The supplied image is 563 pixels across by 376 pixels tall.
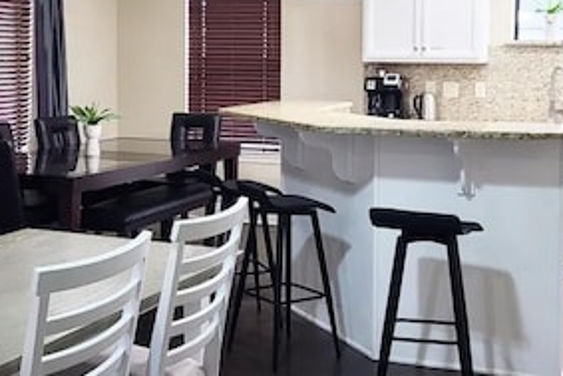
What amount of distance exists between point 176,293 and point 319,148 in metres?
2.25

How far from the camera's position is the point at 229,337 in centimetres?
436

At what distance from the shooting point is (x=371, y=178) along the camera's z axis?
405 cm

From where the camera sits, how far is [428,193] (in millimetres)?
3939

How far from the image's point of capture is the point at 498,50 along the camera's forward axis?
6.54 meters

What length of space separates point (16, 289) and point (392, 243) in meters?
2.00

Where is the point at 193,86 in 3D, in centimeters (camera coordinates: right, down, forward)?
(-76, -88, 748)

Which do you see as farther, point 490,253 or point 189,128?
point 189,128

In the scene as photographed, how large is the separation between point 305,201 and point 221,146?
187cm

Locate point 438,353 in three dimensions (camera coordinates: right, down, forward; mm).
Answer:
(713, 744, 4029)

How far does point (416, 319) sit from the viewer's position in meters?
4.03

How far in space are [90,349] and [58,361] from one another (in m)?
0.10

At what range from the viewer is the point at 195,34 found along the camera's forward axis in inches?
292

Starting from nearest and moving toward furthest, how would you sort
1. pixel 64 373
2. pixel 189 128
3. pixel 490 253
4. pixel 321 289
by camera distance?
pixel 64 373 < pixel 490 253 < pixel 321 289 < pixel 189 128

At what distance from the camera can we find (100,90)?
24.4 feet

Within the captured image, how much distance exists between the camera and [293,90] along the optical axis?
23.5 feet

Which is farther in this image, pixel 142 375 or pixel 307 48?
pixel 307 48

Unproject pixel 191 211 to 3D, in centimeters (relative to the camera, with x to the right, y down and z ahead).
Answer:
(-61, 16, 591)

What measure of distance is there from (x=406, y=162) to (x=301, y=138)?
0.81 meters

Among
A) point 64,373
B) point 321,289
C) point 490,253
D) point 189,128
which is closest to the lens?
point 64,373

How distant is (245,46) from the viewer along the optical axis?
286 inches

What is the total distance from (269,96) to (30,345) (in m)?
5.56
